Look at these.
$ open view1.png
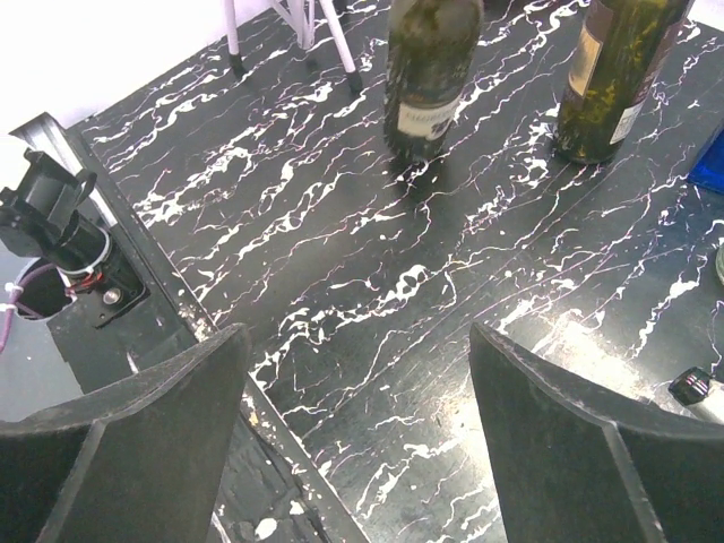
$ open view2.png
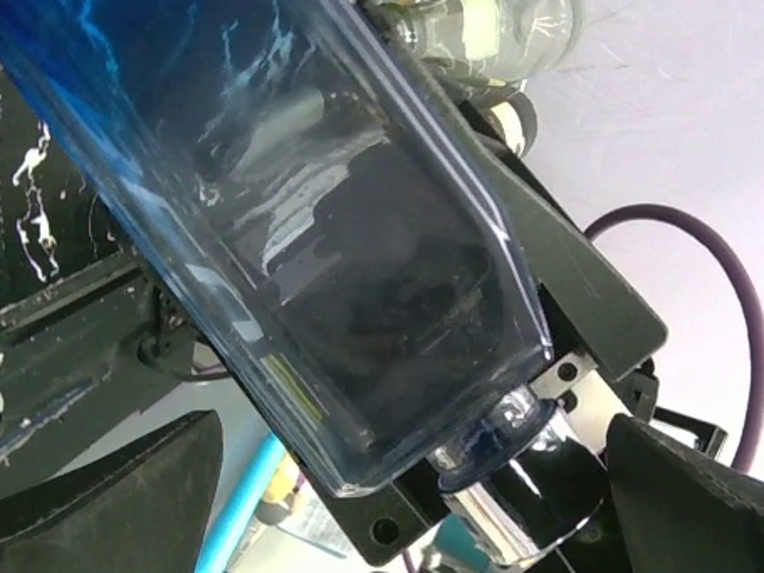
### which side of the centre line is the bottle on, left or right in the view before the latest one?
right

